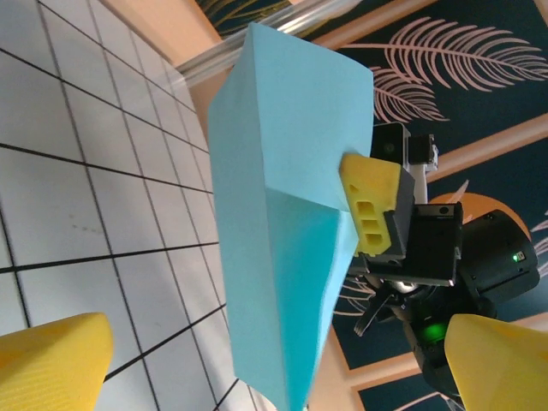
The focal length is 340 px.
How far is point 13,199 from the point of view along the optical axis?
0.837ft

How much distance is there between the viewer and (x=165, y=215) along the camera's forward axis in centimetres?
46.3

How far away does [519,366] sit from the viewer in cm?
6.8

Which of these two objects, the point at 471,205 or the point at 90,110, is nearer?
the point at 90,110

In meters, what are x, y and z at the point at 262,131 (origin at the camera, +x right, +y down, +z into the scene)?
(-0.005, -0.036, 0.162)

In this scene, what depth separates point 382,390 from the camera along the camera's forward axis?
68.6 centimetres

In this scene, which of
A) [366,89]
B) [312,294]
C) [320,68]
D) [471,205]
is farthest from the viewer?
[471,205]

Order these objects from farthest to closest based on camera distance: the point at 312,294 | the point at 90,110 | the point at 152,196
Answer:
1. the point at 152,196
2. the point at 90,110
3. the point at 312,294

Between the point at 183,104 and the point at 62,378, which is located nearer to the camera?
the point at 62,378

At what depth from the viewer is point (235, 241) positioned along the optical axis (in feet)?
0.630

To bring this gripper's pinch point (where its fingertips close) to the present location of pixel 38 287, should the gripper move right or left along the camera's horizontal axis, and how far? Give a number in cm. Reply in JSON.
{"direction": "left", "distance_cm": 17.4}

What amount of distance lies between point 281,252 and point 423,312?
19.2 cm

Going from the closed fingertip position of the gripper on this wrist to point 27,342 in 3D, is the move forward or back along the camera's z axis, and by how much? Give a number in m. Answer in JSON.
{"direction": "back", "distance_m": 0.020}

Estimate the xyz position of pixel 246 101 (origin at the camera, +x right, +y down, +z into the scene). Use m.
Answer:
(-0.013, -0.053, 0.169)

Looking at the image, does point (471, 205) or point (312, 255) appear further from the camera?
point (471, 205)

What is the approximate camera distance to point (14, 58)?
309 millimetres

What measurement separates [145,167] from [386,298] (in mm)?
349

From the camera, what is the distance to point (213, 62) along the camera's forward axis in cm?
79.5

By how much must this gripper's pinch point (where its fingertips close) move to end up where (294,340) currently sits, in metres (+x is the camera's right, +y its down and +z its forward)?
(0.008, 0.027, 0.061)

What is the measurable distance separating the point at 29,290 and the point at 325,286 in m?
0.216

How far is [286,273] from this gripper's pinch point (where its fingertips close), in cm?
6.7

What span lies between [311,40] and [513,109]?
44.5 centimetres

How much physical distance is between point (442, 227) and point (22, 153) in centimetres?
33.2

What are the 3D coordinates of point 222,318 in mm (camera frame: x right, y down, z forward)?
(-75, 166, 503)

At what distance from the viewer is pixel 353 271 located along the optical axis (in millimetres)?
234

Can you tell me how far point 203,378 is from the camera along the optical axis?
39.9 centimetres

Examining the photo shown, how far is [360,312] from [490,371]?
2.210 feet
